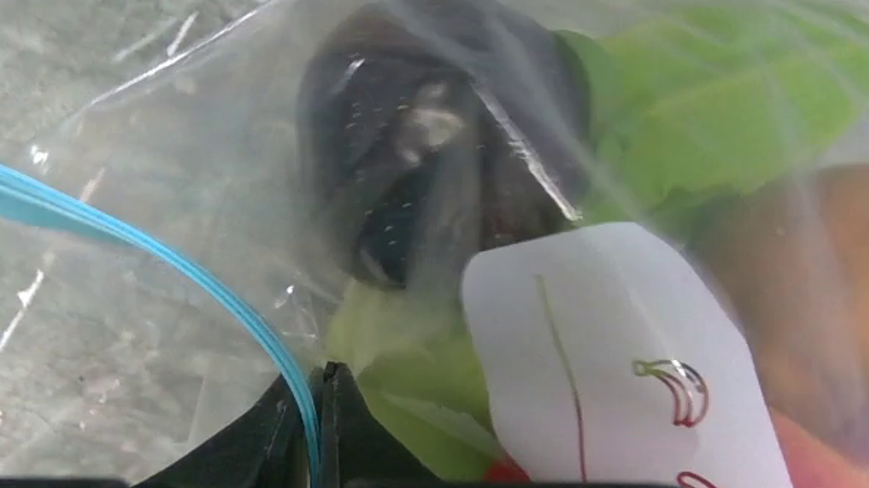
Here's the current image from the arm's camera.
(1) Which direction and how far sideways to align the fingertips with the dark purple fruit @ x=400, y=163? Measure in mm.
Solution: My estimate is 25 millimeters right.
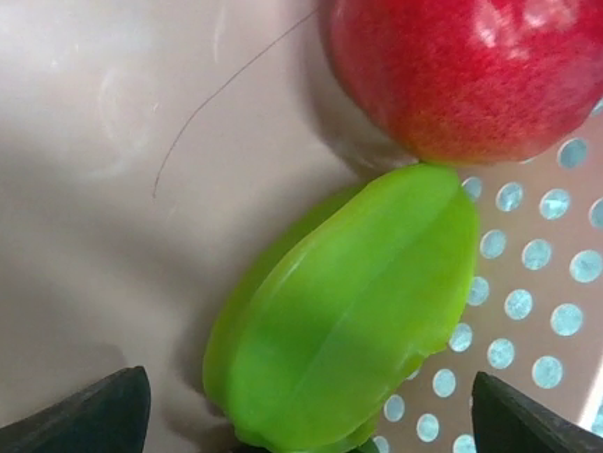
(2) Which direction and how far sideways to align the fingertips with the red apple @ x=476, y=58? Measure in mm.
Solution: My estimate is 36 millimeters right.
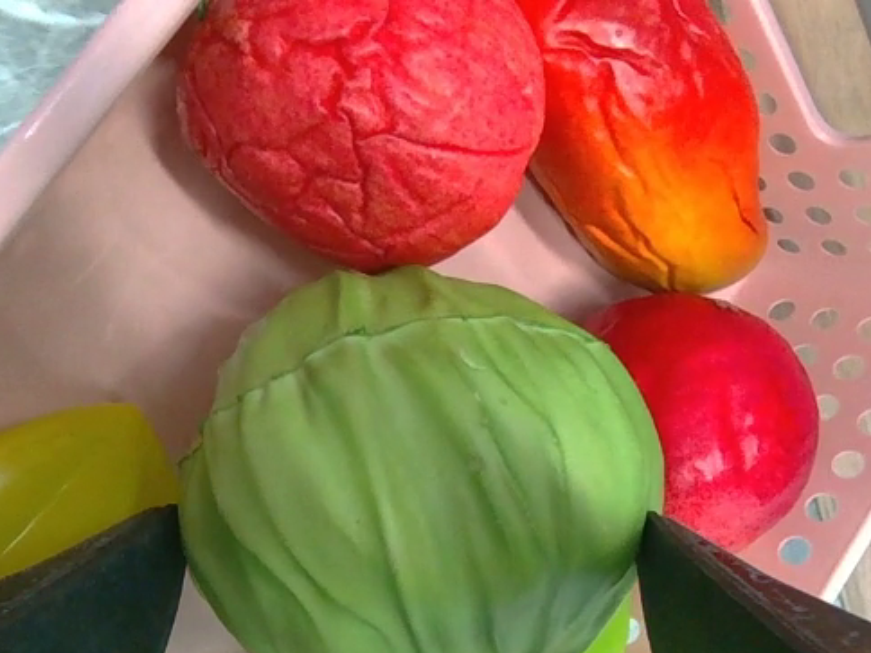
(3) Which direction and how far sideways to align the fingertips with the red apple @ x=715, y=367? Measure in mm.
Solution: My estimate is 71 millimeters right.
